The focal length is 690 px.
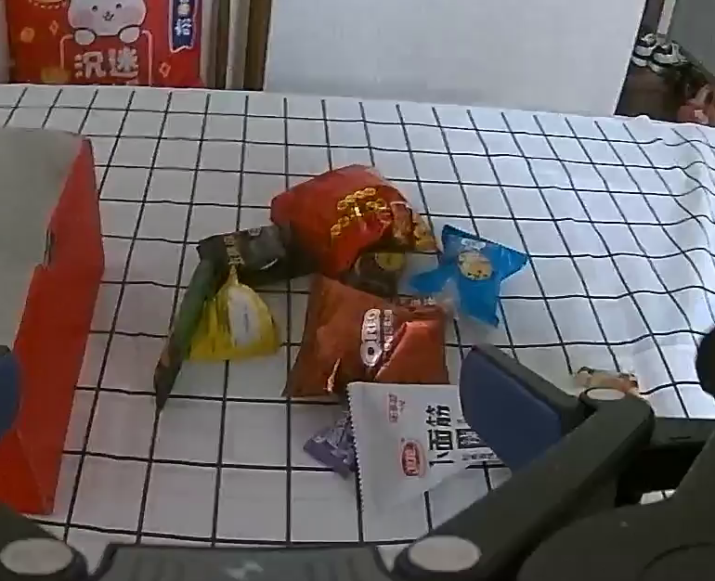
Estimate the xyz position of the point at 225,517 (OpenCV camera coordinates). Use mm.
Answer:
(-66, 122, 351)

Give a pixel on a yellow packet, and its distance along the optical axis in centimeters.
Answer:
(240, 325), 41.6 centimeters

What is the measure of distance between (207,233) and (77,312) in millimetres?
143

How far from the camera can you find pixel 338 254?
45.6cm

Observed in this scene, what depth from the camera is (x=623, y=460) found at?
0.288ft

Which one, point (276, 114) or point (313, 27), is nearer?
point (276, 114)

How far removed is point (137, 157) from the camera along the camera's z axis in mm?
570

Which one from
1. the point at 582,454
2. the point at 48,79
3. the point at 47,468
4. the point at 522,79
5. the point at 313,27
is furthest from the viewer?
the point at 522,79

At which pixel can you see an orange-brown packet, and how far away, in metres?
[370, 343], 0.399 metres

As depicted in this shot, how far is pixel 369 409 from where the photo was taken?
0.379m

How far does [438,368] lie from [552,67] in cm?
117.1

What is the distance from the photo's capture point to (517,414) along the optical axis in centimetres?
12.0

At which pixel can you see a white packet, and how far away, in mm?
[412,450], 361 mm

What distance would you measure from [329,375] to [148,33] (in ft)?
2.839

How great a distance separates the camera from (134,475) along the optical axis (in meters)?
0.358

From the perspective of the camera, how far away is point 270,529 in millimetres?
350

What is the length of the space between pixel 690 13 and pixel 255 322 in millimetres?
3085

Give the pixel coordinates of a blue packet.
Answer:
(473, 274)

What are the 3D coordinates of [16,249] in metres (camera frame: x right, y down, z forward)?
(-0.239, -0.025, 0.450)

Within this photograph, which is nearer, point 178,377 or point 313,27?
point 178,377

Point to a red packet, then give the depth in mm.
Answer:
(343, 213), 464 mm

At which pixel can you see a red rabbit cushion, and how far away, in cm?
[101, 9], 100.2 cm

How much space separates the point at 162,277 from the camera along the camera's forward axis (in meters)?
0.471
